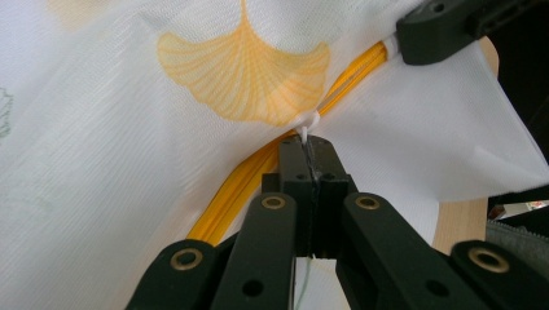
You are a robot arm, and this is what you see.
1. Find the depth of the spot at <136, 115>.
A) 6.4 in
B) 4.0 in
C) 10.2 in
B
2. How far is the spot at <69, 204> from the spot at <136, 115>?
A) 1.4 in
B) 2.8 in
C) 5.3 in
A
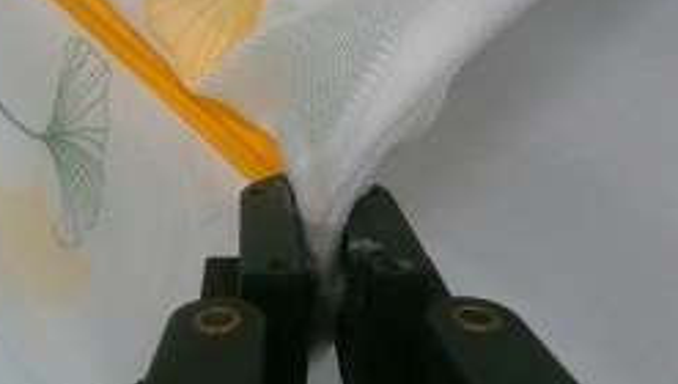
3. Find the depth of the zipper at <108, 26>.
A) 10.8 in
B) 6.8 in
B
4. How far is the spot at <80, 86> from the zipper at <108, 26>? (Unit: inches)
0.8 in
